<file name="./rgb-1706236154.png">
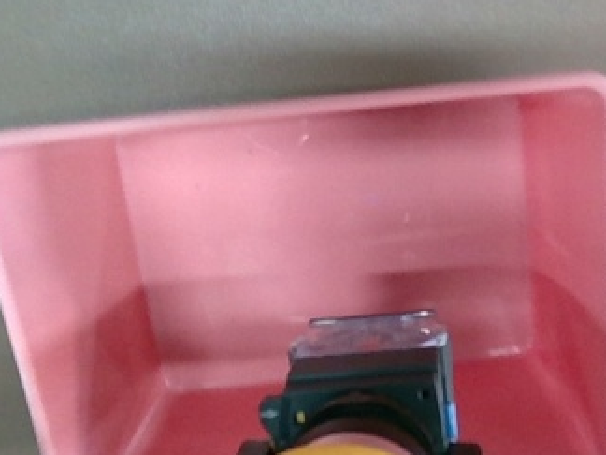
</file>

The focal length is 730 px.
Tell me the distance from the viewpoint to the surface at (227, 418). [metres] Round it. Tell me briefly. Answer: That's 0.24 m.
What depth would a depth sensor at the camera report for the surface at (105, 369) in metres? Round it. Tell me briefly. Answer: Depth: 0.22 m.
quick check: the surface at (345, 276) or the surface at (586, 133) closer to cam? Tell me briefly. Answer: The surface at (586, 133) is in front.
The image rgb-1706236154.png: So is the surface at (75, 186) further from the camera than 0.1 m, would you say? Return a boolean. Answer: true
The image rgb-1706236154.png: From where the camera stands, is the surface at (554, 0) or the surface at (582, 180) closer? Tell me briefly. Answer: It looks like the surface at (582, 180) is nearer.
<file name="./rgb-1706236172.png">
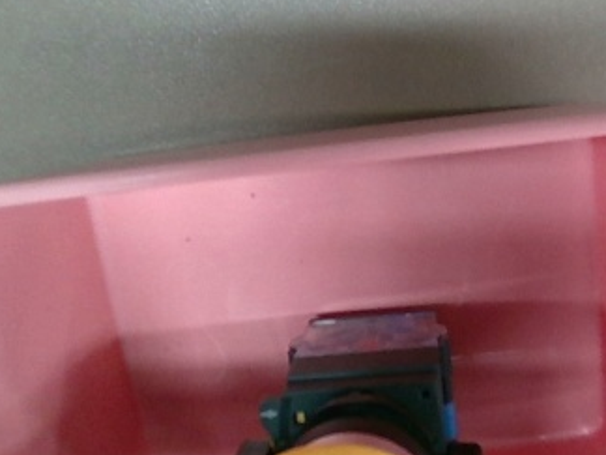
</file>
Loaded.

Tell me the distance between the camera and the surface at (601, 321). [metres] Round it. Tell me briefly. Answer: It's about 0.18 m away.
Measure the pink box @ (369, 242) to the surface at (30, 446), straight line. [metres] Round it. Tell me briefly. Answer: ~0.09 m
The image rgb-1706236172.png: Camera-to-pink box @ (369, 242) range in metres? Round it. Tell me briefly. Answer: It's about 0.18 m away.
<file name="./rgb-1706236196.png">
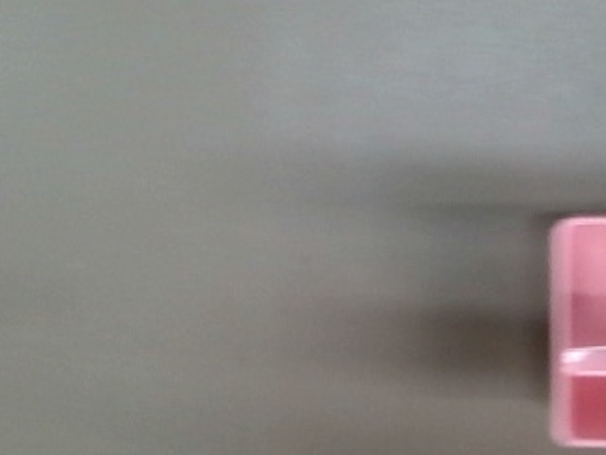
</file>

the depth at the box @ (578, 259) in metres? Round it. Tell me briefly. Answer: It's roughly 0.38 m from the lens.
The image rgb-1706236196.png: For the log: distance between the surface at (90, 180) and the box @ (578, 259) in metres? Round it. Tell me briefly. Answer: About 0.28 m, straight-line.
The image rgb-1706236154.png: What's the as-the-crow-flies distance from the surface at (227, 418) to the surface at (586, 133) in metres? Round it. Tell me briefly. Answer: The distance is about 0.14 m.
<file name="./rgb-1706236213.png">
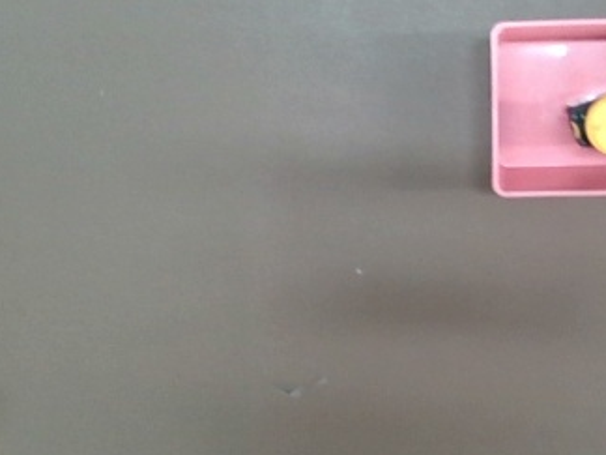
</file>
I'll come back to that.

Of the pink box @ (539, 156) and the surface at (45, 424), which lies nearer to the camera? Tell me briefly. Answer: I'd say the pink box @ (539, 156).
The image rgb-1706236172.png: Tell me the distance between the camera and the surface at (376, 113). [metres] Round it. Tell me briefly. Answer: Estimated at 0.18 m.
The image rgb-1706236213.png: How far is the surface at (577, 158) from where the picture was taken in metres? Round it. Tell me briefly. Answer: It's roughly 0.50 m from the lens.
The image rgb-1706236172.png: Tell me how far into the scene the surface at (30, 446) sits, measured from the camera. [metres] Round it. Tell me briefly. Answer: Approximately 0.16 m.
